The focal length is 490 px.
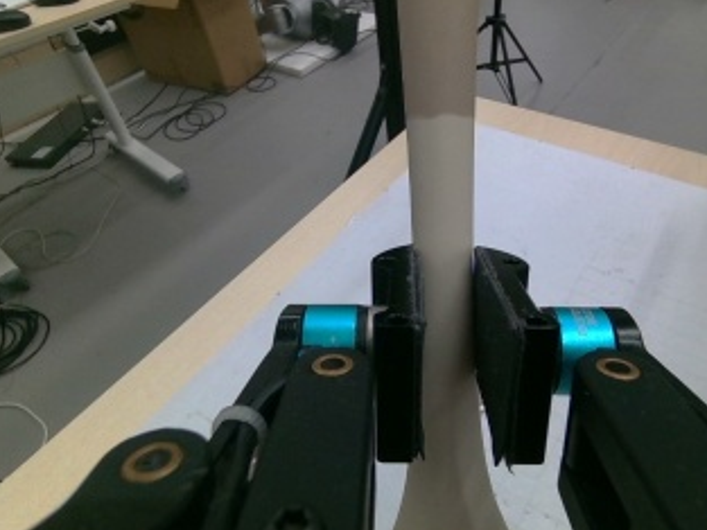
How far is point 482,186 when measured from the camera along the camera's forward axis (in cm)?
61.2

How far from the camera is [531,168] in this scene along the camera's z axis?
0.625m

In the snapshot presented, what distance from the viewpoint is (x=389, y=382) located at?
7.8cm

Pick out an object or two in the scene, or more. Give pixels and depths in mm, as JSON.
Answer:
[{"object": "handle", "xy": [439, 199], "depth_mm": 95}]

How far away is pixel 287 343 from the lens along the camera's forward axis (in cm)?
8.3

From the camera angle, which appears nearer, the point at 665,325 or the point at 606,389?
the point at 606,389

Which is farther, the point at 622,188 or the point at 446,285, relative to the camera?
the point at 622,188

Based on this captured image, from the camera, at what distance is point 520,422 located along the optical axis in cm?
7.6

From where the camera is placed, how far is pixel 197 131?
6.719 feet

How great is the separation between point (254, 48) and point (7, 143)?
1.104 meters

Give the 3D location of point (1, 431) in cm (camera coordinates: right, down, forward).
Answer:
(-82.6, 39.4, 122.7)

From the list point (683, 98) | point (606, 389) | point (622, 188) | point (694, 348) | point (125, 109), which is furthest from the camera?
point (125, 109)

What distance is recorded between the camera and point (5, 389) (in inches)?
51.53

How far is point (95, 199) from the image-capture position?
1819mm

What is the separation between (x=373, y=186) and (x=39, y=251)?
4.734 feet

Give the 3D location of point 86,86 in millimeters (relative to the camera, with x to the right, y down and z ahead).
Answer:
(-904, -610, 1754)

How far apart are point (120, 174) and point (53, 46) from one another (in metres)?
0.452

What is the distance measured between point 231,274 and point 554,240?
3.627 ft
